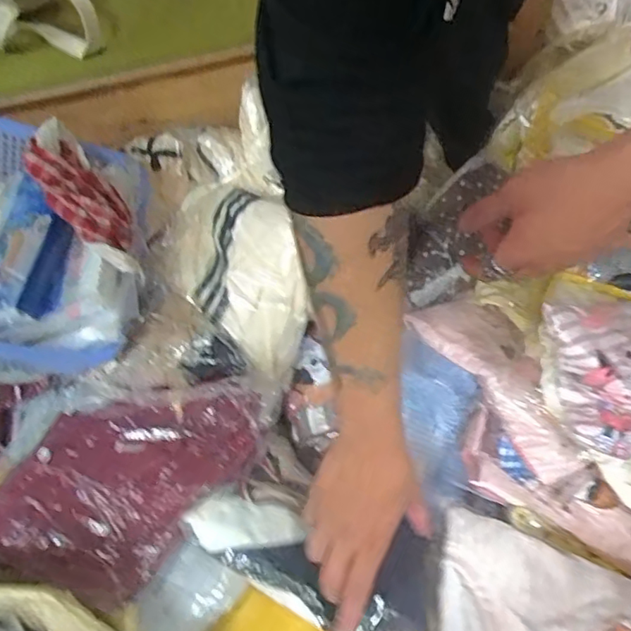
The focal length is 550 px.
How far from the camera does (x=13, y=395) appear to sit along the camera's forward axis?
2.172 ft

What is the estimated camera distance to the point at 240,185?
700mm

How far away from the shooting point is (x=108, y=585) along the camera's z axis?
0.491 metres

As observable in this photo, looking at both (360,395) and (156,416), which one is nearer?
(360,395)

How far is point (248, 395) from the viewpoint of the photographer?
567 millimetres

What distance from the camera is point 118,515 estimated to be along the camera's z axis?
0.506 metres

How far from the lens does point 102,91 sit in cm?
74.5

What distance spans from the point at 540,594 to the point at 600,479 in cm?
16.3

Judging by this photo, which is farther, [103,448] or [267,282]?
[267,282]

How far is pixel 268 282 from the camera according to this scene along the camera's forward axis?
24.60 inches

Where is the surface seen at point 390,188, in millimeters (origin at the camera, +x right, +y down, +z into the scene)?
(49, -83, 360)

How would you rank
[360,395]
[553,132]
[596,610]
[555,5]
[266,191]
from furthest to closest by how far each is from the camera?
1. [555,5]
2. [553,132]
3. [266,191]
4. [596,610]
5. [360,395]

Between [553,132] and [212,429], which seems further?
[553,132]

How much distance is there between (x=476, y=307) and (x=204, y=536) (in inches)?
16.99

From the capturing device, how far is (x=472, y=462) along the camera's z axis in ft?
1.930

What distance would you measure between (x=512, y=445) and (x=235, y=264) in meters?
0.367

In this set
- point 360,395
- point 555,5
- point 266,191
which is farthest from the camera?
point 555,5

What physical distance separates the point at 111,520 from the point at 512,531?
0.362 meters

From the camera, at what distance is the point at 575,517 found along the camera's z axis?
552 mm

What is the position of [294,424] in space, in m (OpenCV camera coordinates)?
(-0.026, 0.133, 0.674)

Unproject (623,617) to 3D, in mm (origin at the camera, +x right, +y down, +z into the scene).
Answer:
(270, 264, 484)

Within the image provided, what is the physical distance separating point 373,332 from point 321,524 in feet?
0.624
